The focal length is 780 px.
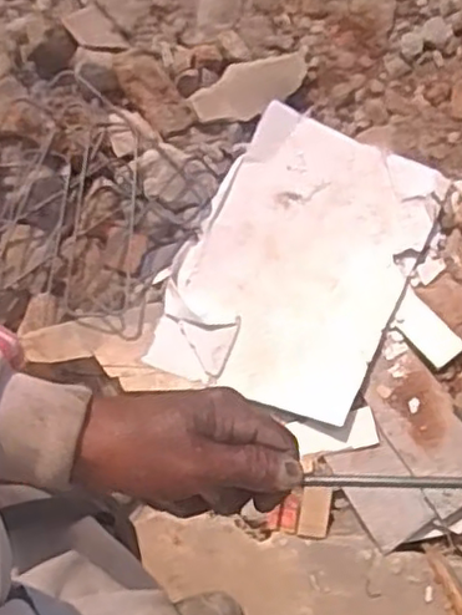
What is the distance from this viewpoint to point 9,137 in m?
1.575

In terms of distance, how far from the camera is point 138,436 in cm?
40.4

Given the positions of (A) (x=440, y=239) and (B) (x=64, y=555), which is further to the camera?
(A) (x=440, y=239)

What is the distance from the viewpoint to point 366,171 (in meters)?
1.623

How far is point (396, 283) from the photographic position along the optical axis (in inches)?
61.08

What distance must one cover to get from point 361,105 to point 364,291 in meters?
0.416

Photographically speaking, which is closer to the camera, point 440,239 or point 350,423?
point 350,423

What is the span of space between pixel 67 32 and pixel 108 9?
118 mm

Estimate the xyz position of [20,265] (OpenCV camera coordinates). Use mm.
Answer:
(-416, -80, 1555)

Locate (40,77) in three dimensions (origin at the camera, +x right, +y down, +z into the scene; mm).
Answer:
(-403, -482, 1707)

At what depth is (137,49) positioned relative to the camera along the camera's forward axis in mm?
1745

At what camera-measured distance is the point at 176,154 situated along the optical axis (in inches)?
63.56

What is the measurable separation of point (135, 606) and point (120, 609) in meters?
0.011

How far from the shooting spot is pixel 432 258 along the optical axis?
5.188 ft

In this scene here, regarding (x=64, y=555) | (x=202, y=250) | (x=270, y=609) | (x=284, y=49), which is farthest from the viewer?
(x=284, y=49)

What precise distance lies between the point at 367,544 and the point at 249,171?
2.557 feet

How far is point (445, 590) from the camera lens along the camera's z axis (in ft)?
4.417

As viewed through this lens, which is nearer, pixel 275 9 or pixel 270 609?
pixel 270 609

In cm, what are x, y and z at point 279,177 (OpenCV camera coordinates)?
(9.9, -26.2, 161.8)

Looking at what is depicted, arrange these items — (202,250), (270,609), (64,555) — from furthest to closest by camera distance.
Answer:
(202,250) > (270,609) > (64,555)

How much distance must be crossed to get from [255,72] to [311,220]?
13.43 inches

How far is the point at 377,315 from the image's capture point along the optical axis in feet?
4.967

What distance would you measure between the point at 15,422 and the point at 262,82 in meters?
1.379
